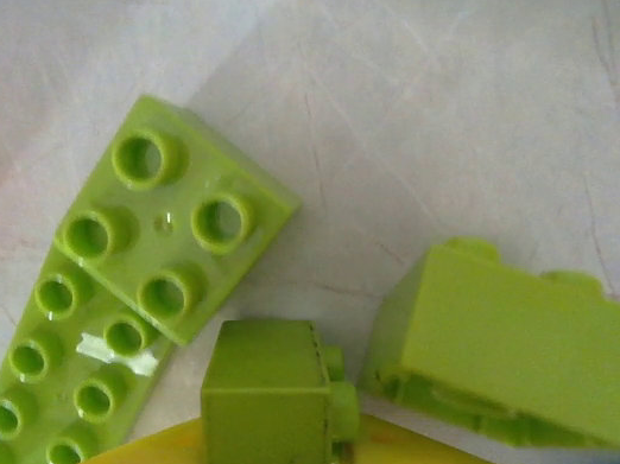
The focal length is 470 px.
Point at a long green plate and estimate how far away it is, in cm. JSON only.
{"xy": [52, 394], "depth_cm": 9.9}
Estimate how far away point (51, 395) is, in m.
0.099
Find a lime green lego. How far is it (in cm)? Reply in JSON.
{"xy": [266, 418], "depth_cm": 6.9}
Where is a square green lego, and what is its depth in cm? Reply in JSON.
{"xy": [184, 234], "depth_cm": 7.6}
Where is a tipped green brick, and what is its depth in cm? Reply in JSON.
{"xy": [516, 347], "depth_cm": 6.1}
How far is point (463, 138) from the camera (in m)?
0.086
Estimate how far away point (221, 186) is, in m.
0.074
